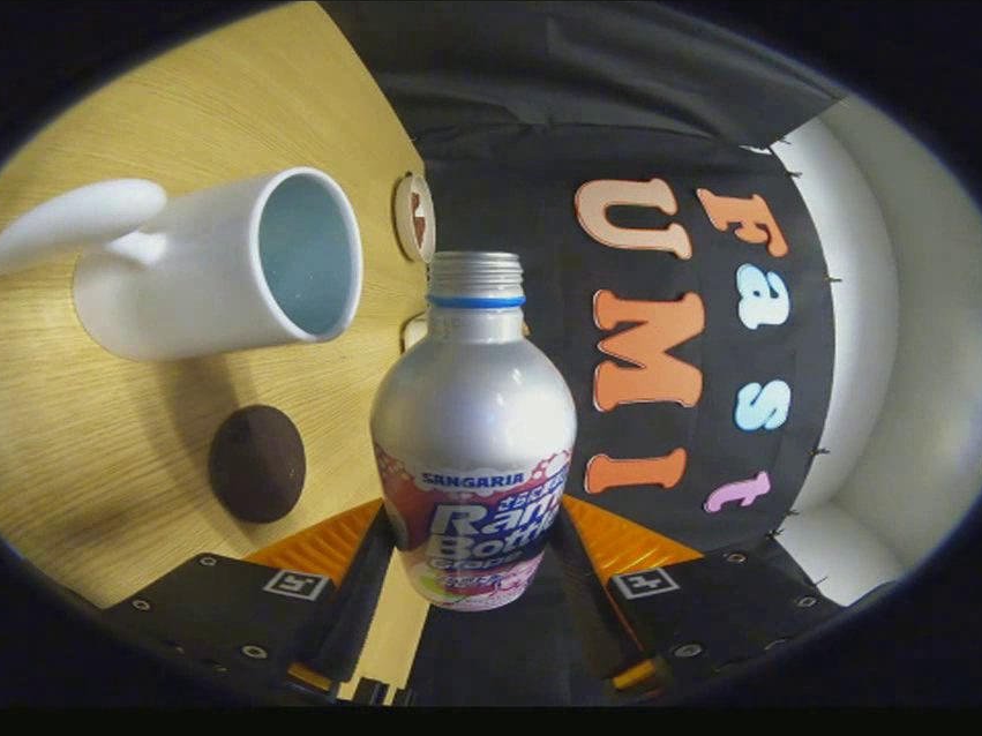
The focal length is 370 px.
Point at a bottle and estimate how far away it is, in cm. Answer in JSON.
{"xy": [475, 407], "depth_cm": 9.7}
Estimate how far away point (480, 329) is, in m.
0.10
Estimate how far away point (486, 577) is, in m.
0.12
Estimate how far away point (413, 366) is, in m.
0.11
